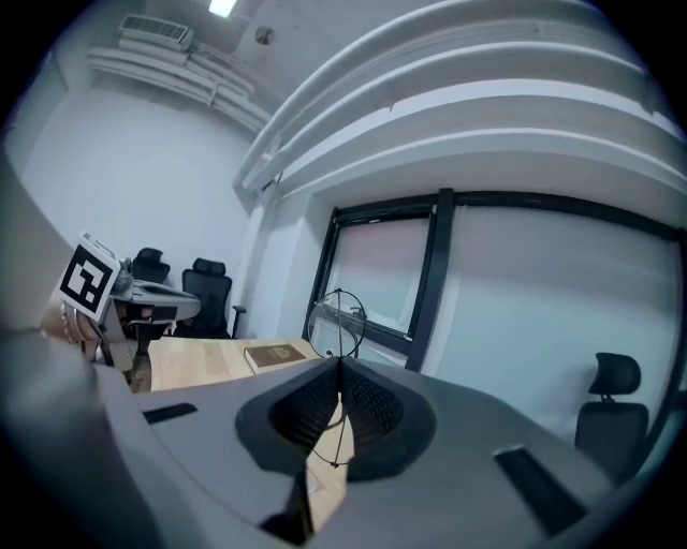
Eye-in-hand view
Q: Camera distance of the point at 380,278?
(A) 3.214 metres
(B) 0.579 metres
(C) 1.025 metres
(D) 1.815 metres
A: (C)
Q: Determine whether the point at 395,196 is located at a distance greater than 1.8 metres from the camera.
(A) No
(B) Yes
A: (A)
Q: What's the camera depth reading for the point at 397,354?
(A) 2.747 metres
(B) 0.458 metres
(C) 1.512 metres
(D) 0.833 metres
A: (D)
